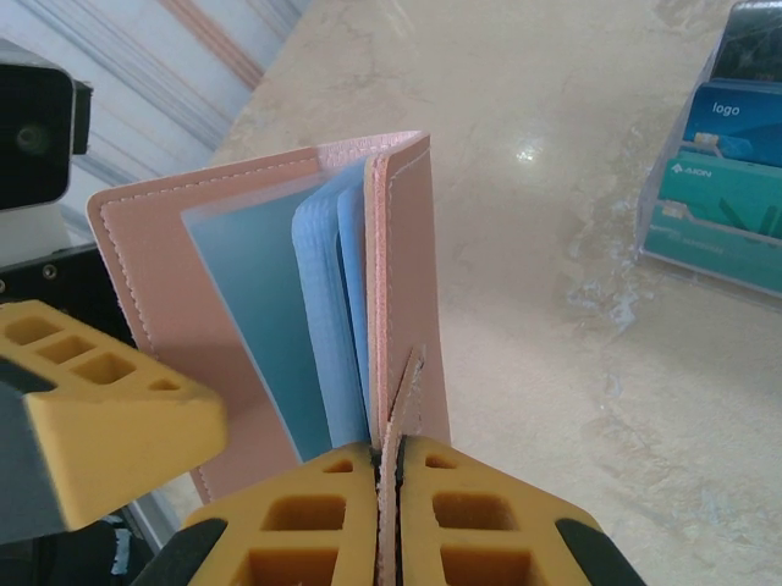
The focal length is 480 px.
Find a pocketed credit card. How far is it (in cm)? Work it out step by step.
Location: (734, 121)
Edge pixels: (732, 158), (736, 83)
Apparent span = sqrt((736 - 732)^2 + (158 - 83)^2) = 75 px
Actual span: about 3.5 cm
Depth = focal length * actual span / apparent span = 480 * 3.5 / 75 = 22.4 cm
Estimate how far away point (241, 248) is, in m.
0.106
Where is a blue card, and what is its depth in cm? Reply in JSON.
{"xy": [246, 247], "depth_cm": 10.6}
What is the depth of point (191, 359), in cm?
12.7
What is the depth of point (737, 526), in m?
0.220
